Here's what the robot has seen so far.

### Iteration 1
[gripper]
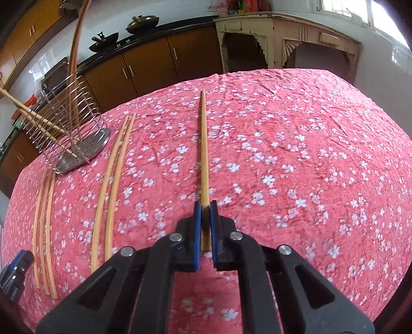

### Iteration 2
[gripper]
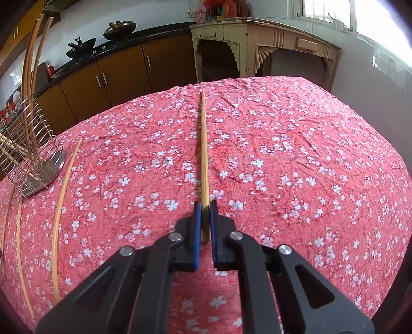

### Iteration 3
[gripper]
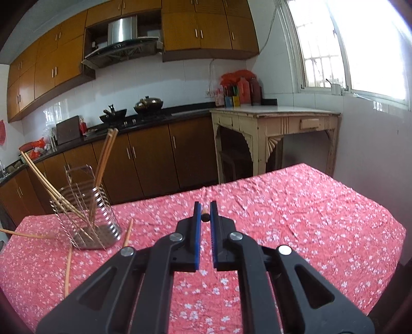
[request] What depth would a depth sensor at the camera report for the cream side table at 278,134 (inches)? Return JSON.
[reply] {"value_in": 27.7}
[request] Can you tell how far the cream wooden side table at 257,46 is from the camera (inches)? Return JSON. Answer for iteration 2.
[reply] {"value_in": 18.0}
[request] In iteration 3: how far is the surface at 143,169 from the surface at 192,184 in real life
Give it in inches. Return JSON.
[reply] {"value_in": 20.0}
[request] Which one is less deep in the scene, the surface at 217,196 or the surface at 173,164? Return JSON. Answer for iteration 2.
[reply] {"value": "surface at 217,196"}
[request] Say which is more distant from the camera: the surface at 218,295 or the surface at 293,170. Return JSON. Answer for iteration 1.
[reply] {"value": "surface at 293,170"}
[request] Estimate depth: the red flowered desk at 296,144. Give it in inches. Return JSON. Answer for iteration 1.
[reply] {"value_in": 6.1}
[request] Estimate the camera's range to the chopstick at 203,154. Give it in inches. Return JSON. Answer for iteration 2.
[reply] {"value_in": 6.3}
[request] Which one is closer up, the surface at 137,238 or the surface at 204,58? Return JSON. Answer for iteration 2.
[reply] {"value": "surface at 137,238"}
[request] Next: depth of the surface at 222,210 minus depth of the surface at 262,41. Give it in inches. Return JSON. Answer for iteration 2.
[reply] {"value_in": -12.4}
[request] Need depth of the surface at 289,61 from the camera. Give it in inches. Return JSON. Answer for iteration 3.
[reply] {"value_in": 42.9}
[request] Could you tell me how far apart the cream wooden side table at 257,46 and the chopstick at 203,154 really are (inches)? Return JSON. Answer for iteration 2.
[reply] {"value_in": 23.1}
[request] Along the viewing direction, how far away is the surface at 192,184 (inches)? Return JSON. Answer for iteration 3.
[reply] {"value_in": 62.0}
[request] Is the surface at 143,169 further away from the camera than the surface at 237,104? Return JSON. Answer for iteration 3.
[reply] {"value": false}
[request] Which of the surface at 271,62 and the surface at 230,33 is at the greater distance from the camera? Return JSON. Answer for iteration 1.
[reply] {"value": "surface at 230,33"}
